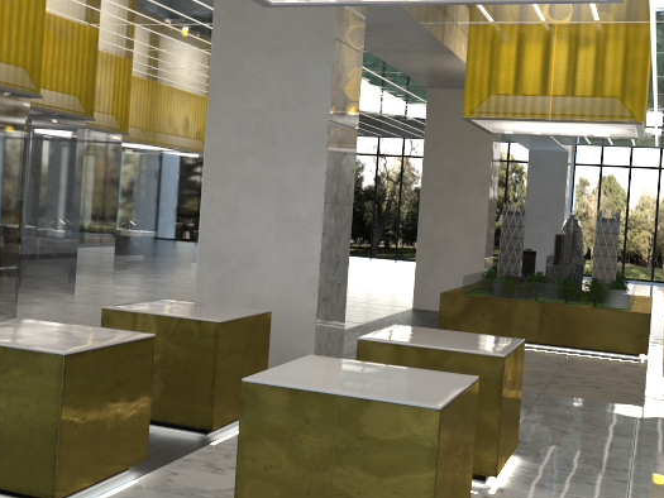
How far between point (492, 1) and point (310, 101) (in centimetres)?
424

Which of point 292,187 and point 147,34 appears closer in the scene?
point 292,187

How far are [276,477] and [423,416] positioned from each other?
1.04 meters

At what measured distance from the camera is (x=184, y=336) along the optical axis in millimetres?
10435

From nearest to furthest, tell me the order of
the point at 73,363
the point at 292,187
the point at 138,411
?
1. the point at 73,363
2. the point at 138,411
3. the point at 292,187

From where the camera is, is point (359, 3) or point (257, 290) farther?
point (257, 290)

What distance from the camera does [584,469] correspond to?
10.8 metres

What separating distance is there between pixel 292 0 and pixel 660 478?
5605 mm

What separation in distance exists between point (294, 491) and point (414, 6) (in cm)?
1160

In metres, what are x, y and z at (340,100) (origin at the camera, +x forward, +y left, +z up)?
(13.60, -0.09, 1.85)

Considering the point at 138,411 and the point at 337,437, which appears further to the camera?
the point at 138,411

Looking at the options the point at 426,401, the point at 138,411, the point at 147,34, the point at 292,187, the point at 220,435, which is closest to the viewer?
the point at 426,401

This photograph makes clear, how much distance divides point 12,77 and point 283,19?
6071 mm

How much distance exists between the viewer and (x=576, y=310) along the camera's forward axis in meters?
20.6

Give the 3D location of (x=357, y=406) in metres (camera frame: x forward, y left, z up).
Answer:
(6.89, -0.13, -0.98)

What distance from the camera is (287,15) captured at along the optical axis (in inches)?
524

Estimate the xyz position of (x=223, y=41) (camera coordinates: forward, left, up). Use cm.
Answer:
(1355, 137, 263)

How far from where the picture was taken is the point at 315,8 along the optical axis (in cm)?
1321

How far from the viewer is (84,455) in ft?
25.8

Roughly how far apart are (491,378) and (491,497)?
3.25 ft

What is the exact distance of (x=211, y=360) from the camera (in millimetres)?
10363

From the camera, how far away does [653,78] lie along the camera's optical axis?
27.6 metres

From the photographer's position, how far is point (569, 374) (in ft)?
57.4
